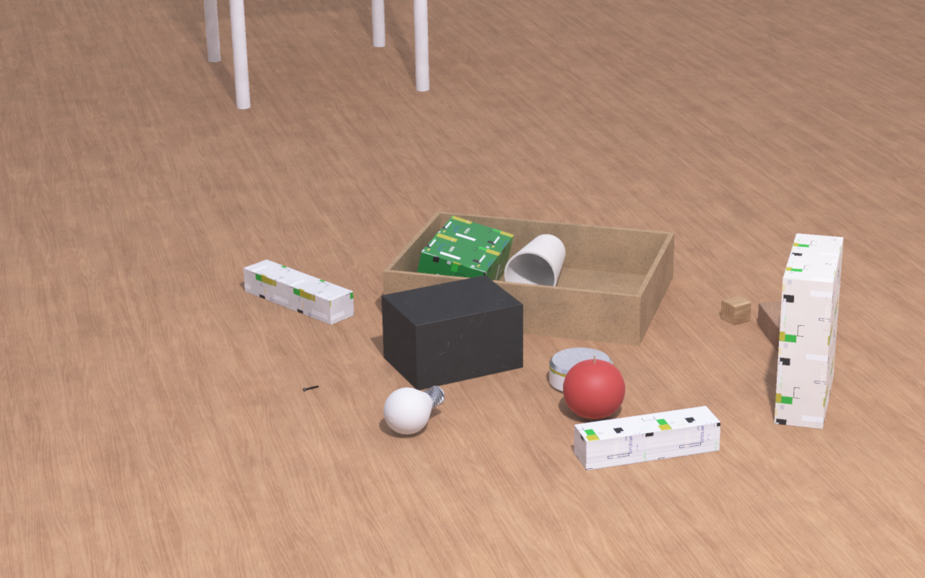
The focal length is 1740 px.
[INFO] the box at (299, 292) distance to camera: 8.4 feet
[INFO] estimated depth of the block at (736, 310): 8.2 feet
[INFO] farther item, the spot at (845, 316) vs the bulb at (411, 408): the spot at (845, 316)
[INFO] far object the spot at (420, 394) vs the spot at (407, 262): the spot at (407, 262)
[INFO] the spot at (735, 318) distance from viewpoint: 8.2 feet
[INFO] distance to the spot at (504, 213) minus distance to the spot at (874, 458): 2.7 feet
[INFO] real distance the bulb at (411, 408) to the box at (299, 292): 1.5 feet
